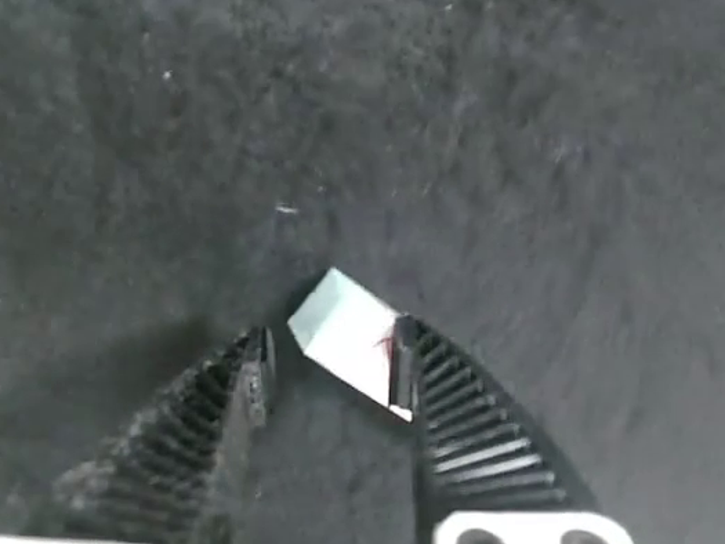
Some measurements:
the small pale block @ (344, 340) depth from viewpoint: 5.0 inches
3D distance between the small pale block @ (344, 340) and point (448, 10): 2.8 inches
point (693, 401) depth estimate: 7.8 inches
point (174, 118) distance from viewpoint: 4.7 inches
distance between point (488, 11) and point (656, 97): 2.0 inches
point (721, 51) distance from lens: 6.2 inches
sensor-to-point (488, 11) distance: 5.3 inches
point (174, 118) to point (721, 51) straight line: 5.2 inches
